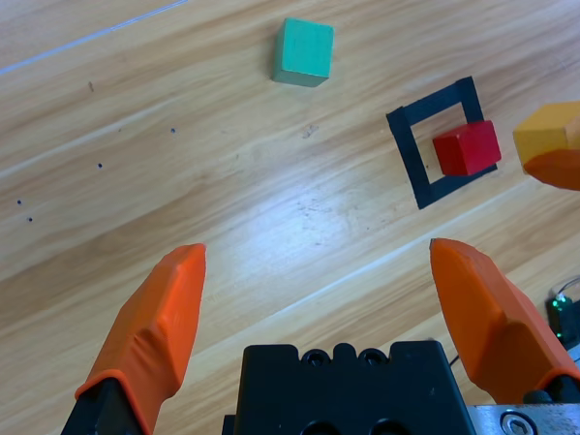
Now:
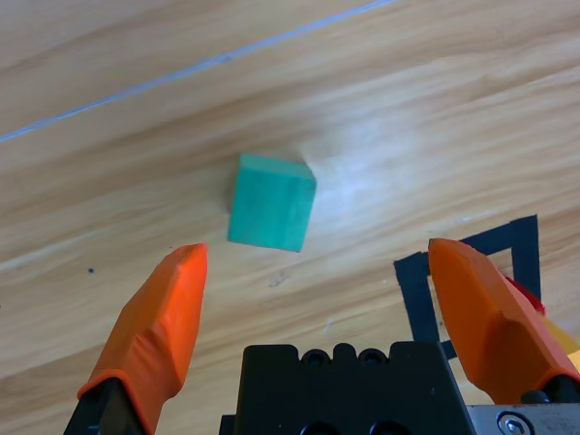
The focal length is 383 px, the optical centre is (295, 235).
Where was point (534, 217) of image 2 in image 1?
[470, 78]
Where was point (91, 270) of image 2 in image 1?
[173, 130]
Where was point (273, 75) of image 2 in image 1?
out of view
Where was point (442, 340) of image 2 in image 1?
[430, 181]
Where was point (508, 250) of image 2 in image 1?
[460, 104]
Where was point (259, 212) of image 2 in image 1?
[301, 48]
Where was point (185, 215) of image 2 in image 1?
[241, 82]
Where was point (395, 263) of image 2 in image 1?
[387, 116]
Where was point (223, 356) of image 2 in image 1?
[273, 203]
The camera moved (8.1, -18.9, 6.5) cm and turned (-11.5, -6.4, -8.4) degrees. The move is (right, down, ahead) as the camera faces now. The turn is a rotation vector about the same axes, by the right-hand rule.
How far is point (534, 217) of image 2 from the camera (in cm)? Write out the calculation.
Match in image 1: (470, 78)
Lens distortion: small
Corrected for the turn = (470, 78) rotated by (11.5, 6.4, 8.4) degrees = (580, 1)
Parallax in y = 1 − 217 = -216 px
Pixels from centre = 1 − 235 = -234 px
Depth = (focal length × move down − pixels from centre × move ahead) ÷ parallax = (383 × (-18.9) − (-234) × 6.5) ÷ (-216) = (-7238.7 − (-1521)) ÷ (-216) = -5717.7 ÷ (-216) = 26.5 cm
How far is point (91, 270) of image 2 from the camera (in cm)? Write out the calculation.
Match in image 1: (173, 130)
Lens distortion: small
Corrected for the turn = (173, 130) rotated by (11.5, 6.4, 8.4) degrees = (234, 31)
Parallax in y = 31 − 270 = -239 px
Pixels from centre = 31 − 235 = -204 px
Depth = (focal length × move down − pixels from centre × move ahead) ÷ parallax = (383 × (-18.9) − (-204) × 6.5) ÷ (-239) = (-7238.7 − (-1326)) ÷ (-239) = -5912.7 ÷ (-239) = 24.7 cm
